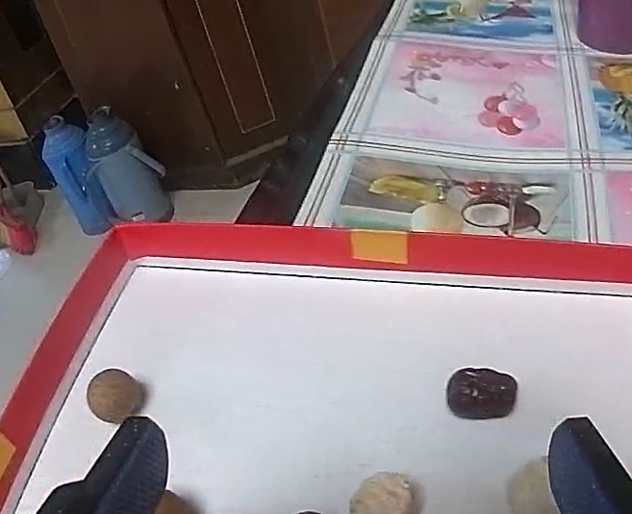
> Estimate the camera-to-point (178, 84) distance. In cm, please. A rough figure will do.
roughly 149 cm
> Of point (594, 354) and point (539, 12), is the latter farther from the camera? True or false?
true
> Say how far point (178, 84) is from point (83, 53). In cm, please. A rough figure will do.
roughly 31 cm
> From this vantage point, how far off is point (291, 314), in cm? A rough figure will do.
roughly 27 cm
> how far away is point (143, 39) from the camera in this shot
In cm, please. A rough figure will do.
roughly 141 cm
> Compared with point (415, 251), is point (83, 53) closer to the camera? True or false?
false
